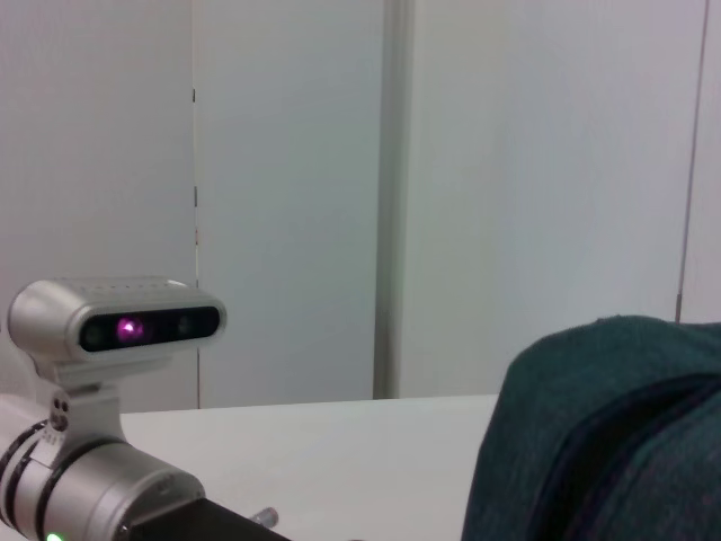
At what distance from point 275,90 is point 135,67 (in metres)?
0.199

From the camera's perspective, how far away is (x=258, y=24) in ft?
3.240

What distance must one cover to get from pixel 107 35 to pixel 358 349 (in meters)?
0.599

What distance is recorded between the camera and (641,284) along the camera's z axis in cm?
59.0

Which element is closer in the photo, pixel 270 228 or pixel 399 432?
pixel 399 432

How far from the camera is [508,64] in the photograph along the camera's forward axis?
767 mm

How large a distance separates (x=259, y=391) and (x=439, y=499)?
0.616m

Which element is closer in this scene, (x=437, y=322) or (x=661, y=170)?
(x=661, y=170)

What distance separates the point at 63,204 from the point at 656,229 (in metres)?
0.830

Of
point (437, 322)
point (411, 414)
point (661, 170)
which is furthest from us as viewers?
point (437, 322)

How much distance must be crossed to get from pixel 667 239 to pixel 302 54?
2.069 feet

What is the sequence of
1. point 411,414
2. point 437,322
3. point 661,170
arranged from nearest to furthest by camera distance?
point 661,170 → point 411,414 → point 437,322

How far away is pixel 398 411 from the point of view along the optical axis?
709mm

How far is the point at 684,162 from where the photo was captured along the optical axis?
53.7 centimetres

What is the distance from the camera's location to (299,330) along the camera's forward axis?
1.098 meters

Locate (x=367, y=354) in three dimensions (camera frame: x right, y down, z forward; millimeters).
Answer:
(-1, 135, 1122)

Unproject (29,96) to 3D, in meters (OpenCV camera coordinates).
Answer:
(-0.482, -0.251, 0.982)

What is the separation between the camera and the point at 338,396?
1.130 metres

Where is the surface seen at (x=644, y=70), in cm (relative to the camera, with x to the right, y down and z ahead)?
(22.9, -16.7, 57.1)

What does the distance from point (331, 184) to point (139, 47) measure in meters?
0.334

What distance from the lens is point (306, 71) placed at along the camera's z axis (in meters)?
1.008

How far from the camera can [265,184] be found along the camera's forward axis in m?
1.039

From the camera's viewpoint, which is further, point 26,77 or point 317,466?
point 26,77
